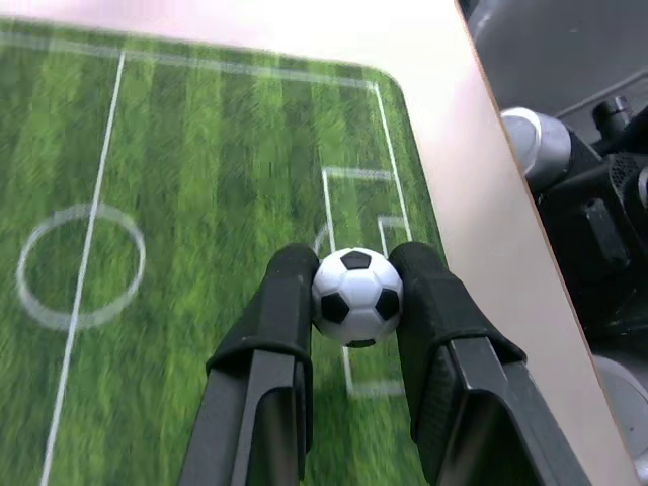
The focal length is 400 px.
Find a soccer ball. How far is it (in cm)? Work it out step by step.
Location: (356, 284)
Endpoints: (356, 248), (356, 346)
Span in pixels = 346 - 248 = 98 px
Actual span ≈ 2.2 cm
Depth = focal length * actual span / span in pixels = 400 * 2.2 / 98 = 9.0 cm
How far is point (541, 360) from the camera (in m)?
0.14
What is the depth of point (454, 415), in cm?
6.0
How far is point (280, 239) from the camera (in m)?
0.14
